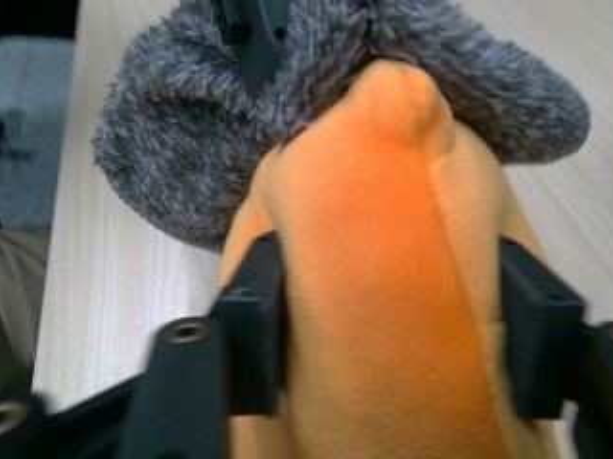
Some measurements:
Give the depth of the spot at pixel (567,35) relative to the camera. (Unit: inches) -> 14.3 inches
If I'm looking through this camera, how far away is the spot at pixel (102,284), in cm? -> 21.8 centimeters
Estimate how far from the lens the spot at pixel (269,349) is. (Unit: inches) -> 2.7 inches
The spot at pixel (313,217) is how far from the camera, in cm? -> 7.7 centimeters
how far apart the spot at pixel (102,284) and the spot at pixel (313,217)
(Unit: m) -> 0.178 meters
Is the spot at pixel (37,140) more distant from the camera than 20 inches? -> Yes
